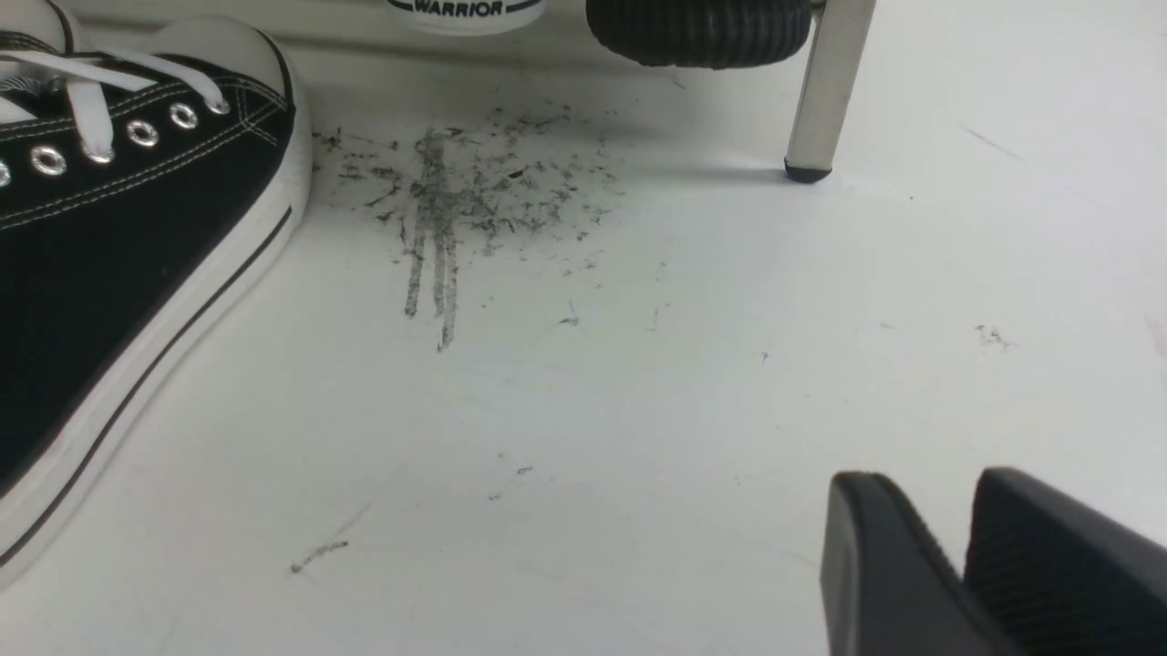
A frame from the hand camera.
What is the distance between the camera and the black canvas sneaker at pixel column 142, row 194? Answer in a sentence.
The black canvas sneaker at pixel column 142, row 194 lies at roughly 27.1 centimeters from the camera.
